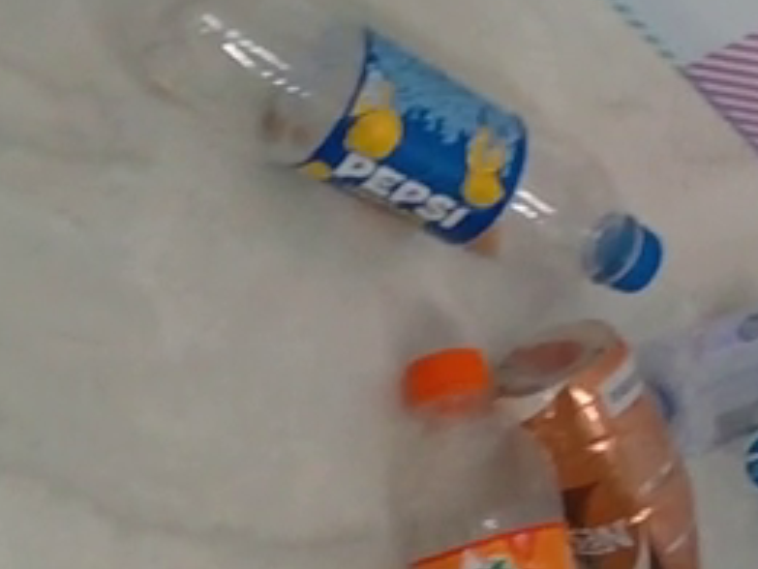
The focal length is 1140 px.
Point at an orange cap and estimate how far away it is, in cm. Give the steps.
Position in the image: (439, 375)
Edges: (403, 383), (488, 368)
Apparent size = √((488 - 403)² + (383 - 368)²) = 86 px
Real size ≈ 3.2 cm
Distance from the camera = focal length · real size / apparent size = 1140 · 3.2 / 86 = 42.4 cm
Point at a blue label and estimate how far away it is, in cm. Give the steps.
Position in the image: (422, 143)
Edges: (391, 208), (457, 82)
Apparent size = √((457 - 391)² + (208 - 82)²) = 142 px
Real size ≈ 5.1 cm
Distance from the camera = focal length · real size / apparent size = 1140 · 5.1 / 142 = 40.9 cm
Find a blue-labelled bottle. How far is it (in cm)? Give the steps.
Position in the image: (248, 47)
Edges: (365, 199), (442, 73)
Apparent size = √((442 - 365)² + (199 - 73)²) = 148 px
Real size ≈ 5.2 cm
Distance from the camera = focal length · real size / apparent size = 1140 · 5.2 / 148 = 40.1 cm
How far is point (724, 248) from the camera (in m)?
0.591
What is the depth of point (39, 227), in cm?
36.4
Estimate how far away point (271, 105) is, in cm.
38.4
